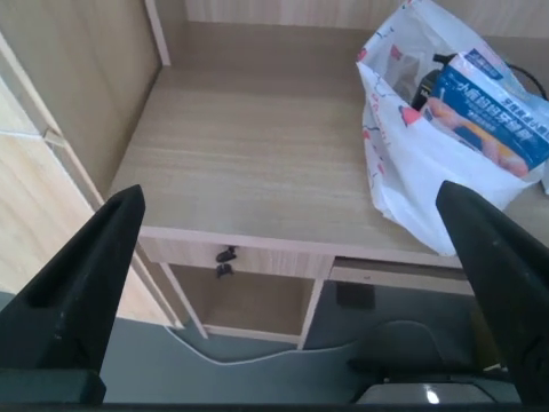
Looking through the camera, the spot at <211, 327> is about 102.0 centimetres away.
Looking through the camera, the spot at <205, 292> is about 98.7 centimetres away.
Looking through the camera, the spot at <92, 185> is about 52.3 centimetres away.
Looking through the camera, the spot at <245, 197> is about 51.3 centimetres away.
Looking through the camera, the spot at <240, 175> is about 53.5 centimetres away.
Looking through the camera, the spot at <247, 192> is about 51.8 centimetres away.
